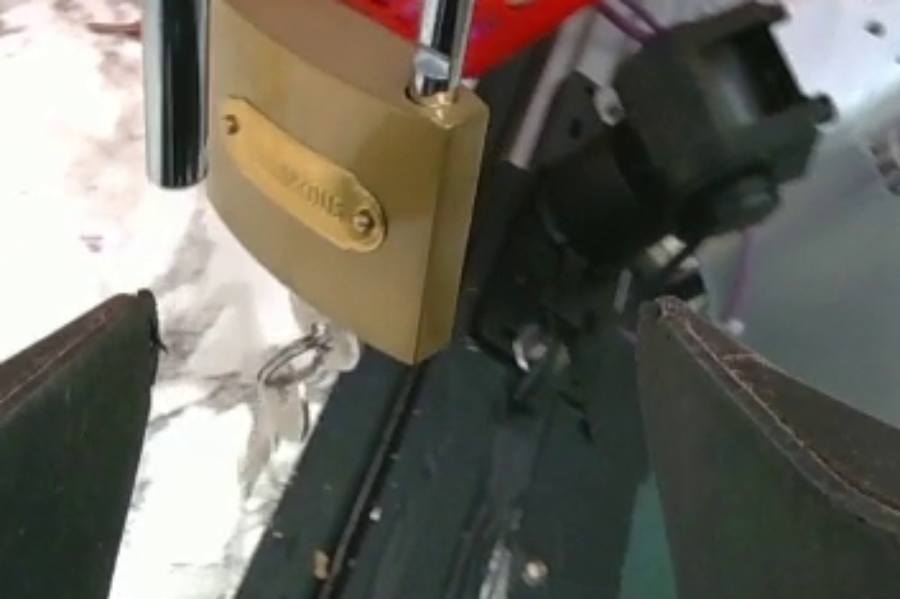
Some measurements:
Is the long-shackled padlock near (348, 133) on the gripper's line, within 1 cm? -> no
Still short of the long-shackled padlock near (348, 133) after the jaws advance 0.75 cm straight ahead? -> yes
